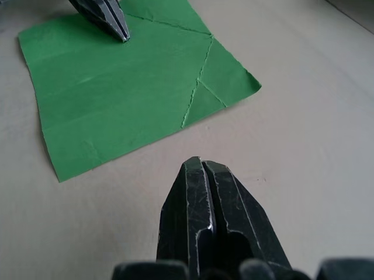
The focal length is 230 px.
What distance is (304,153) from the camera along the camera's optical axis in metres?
0.140

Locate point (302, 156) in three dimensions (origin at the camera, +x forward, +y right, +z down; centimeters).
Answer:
(13.9, 7.1, 1.1)

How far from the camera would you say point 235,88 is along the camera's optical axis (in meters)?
0.164

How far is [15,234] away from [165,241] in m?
0.101

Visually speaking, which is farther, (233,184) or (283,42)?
(283,42)

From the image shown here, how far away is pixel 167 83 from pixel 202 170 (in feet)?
0.351

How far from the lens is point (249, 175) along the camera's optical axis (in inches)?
5.24

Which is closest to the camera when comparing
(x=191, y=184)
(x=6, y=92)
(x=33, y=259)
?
(x=191, y=184)

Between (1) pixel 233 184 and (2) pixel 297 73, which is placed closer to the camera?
(1) pixel 233 184

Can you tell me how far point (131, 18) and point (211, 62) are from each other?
0.088 metres

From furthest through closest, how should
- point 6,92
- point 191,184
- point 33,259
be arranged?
point 6,92 > point 33,259 > point 191,184

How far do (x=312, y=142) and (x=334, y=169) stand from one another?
0.065 feet

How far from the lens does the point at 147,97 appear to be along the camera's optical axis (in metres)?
0.163

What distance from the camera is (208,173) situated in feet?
0.258

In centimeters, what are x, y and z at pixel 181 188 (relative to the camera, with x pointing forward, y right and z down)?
(7.1, -0.2, 1.5)

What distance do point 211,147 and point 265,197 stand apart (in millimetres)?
43

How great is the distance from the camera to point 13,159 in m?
0.135

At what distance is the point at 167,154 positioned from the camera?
139 millimetres

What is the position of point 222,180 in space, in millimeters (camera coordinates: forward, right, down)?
(73, 11, 13)

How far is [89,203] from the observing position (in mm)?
125

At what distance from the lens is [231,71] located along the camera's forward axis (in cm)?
17.1

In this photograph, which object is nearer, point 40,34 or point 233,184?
point 233,184

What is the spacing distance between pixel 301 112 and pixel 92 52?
0.165m
